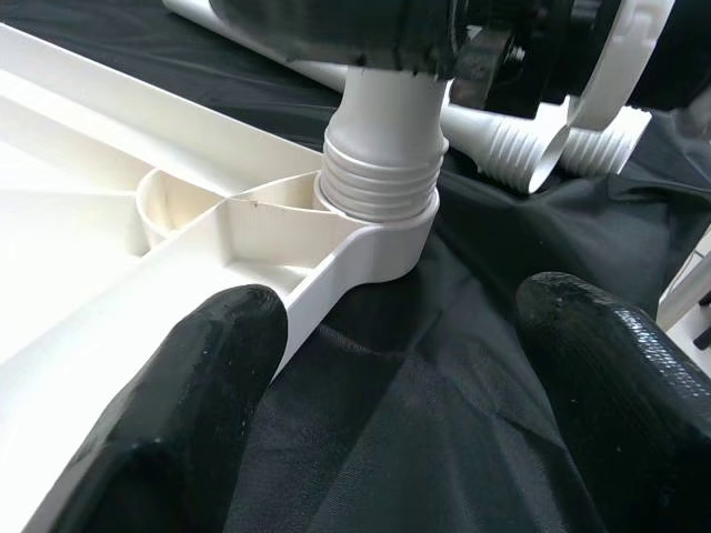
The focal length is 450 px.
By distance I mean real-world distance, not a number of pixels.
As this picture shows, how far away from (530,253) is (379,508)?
143mm

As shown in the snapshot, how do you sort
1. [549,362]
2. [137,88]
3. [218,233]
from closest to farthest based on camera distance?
[549,362] → [218,233] → [137,88]

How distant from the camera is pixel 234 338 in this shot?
0.074m

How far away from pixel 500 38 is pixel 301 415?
127mm

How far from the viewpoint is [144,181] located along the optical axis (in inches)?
7.08

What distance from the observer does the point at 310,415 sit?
0.152 m

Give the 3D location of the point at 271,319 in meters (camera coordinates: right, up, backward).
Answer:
(-0.018, -0.011, -0.091)

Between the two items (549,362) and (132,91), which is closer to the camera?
(549,362)

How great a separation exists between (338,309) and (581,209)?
15.8 centimetres

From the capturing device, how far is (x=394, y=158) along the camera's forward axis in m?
0.159

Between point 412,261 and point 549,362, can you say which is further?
point 412,261

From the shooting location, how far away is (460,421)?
0.157 metres

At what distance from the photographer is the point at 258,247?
18.1 centimetres

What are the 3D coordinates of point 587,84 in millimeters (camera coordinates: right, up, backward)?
(58, 47, -114)

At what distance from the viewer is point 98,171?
210 mm

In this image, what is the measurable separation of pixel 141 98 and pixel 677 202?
0.319 m

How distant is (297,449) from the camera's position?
14.4cm

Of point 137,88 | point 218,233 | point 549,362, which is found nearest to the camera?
point 549,362

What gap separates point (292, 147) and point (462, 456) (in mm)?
146

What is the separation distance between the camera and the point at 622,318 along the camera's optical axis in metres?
0.071

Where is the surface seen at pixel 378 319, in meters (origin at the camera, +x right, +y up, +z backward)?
(0.008, -0.022, -0.187)

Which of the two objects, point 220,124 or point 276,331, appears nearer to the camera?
point 276,331

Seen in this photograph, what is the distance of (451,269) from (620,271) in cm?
8.9
